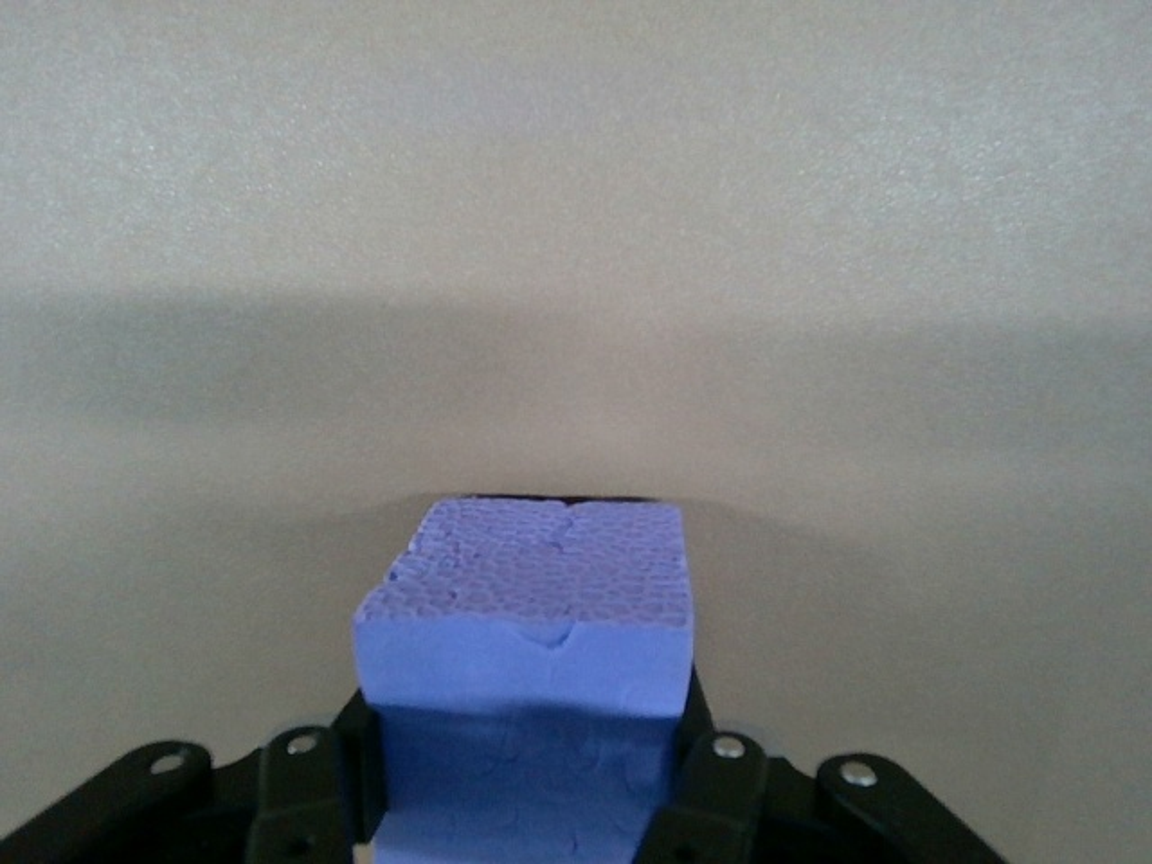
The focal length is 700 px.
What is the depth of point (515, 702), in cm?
12.1
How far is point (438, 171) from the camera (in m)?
0.160
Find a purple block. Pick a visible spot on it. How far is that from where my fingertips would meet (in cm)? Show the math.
Where the fingertips would meet: pixel (537, 703), depth ≈ 16.4 cm
Purple block: pixel (526, 634), depth ≈ 11.8 cm
Ahead = object depth - fingertip depth = 11.8 - 16.4 = -4.6 cm
Right of the fingertips ≈ 0.1 cm
Down from the fingertips ≈ -2.9 cm
Total distance = √(ahead² + right² + down²) = √((-4.6)² + 0.1² + (-2.9)²) = 5.4 cm
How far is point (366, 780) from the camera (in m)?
0.123
